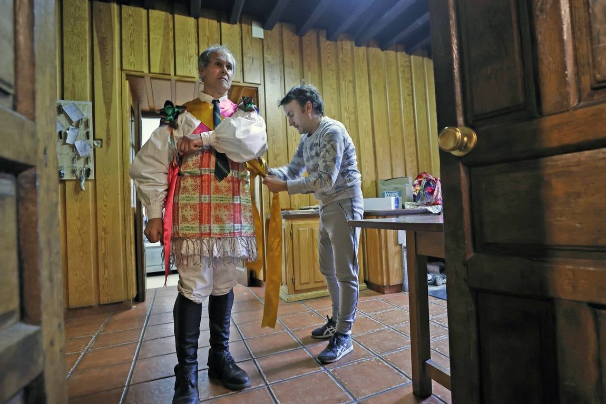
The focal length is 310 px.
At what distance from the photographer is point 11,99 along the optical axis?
489 mm

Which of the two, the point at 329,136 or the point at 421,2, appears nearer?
the point at 329,136

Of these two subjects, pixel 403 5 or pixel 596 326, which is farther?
pixel 403 5

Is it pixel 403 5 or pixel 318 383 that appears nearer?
pixel 318 383

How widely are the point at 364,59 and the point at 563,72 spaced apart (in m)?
3.89

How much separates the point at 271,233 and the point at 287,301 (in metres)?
1.62

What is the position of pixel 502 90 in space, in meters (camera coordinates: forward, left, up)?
(0.68, -0.45, 0.25)

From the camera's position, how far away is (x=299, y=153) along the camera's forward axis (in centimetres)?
225

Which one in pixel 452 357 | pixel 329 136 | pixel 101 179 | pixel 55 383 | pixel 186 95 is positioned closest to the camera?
pixel 55 383

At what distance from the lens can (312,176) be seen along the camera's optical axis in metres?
1.83

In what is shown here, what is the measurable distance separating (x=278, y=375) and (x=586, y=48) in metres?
1.74

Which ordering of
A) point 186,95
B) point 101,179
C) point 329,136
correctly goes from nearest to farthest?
1. point 329,136
2. point 101,179
3. point 186,95

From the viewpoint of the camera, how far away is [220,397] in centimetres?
148

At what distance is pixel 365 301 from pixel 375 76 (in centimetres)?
288

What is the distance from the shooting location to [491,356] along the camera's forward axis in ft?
2.35

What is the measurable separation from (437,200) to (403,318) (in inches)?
56.0

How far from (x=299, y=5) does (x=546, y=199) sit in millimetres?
3646

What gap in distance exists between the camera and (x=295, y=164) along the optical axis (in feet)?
7.37

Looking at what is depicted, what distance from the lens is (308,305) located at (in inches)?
117

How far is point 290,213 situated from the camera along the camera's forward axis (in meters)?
3.22

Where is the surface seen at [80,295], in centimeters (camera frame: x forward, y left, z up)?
(299, 202, -85)

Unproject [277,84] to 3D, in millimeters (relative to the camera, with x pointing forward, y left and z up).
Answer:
(3686, 284, 1387)

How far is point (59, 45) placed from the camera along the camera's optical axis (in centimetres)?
296
